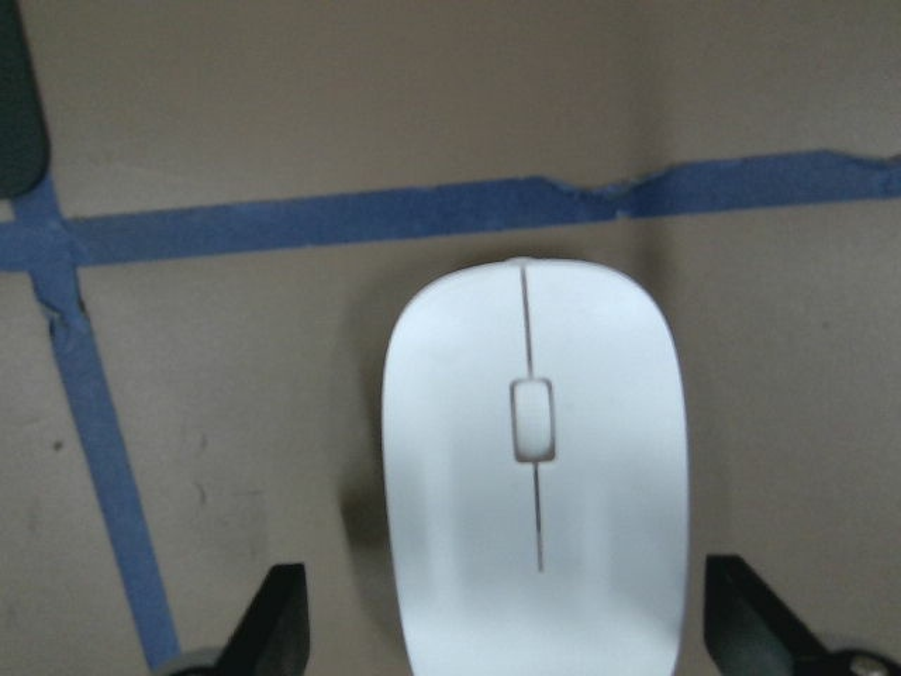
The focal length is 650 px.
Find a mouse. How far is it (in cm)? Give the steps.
Location: (537, 442)
Edge pixels: (383, 466), (687, 466)
Size in the image = 687 - 383 = 304 px
Actual size ≈ 5.7 cm
Depth = focal length * actual size / size in the image = 650 * 5.7 / 304 = 12.2 cm
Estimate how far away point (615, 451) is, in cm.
12.0
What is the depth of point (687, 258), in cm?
13.0
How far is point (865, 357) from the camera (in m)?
0.135
